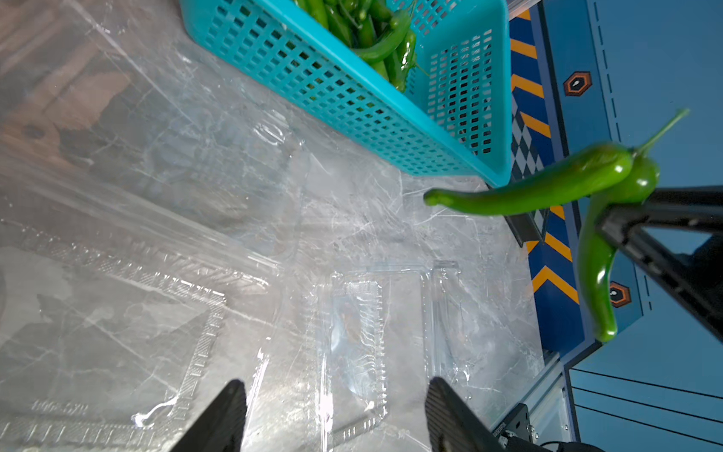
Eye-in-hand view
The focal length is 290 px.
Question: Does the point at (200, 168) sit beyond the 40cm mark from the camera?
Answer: No.

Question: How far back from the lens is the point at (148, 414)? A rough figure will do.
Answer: 17cm.

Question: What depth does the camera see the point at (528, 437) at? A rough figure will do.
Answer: 49cm.

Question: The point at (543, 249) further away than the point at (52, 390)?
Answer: Yes.

